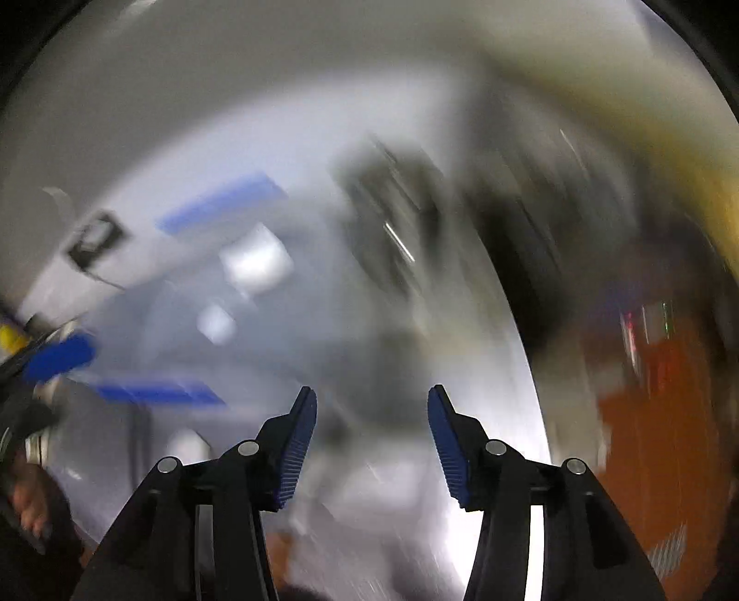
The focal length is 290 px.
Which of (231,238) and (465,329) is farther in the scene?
(231,238)

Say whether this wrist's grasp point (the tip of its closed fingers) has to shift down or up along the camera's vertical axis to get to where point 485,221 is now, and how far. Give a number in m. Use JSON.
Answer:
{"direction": "up", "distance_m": 0.188}

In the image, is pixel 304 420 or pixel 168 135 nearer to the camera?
pixel 304 420

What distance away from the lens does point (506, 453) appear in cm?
7.1

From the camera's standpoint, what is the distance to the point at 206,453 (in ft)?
0.939

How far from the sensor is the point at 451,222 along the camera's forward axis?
0.377m

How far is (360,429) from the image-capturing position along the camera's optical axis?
0.283 meters

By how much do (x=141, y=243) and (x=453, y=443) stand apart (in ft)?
2.134

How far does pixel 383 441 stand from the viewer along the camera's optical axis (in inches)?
10.72

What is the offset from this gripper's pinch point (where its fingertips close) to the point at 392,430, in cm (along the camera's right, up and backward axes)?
(2.8, -7.0, -14.6)

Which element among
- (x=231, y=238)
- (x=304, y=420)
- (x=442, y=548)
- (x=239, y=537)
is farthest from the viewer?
(x=231, y=238)

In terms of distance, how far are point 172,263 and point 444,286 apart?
1.762 feet

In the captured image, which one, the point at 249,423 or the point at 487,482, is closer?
the point at 487,482

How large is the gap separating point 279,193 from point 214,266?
7.38 inches

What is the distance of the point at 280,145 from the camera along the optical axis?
333 mm

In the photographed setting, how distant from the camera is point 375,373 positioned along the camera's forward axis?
0.303m

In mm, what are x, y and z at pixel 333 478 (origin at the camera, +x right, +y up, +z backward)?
(-32, -159, -264)

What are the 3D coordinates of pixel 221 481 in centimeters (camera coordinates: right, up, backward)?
(-3.8, -4.2, -6.1)

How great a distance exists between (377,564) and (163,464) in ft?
0.843

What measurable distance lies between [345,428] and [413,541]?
140 mm

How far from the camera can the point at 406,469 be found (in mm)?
254

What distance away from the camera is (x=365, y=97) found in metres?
0.281

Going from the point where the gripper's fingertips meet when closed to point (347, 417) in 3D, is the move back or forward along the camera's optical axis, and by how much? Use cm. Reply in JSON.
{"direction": "forward", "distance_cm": 16.2}

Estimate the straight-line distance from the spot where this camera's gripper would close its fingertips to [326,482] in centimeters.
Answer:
18.9

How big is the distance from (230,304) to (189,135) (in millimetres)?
277

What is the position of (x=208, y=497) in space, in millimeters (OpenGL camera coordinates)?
(-46, -51, -63)

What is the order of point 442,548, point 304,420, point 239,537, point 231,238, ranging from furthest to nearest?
point 231,238 > point 442,548 > point 304,420 > point 239,537
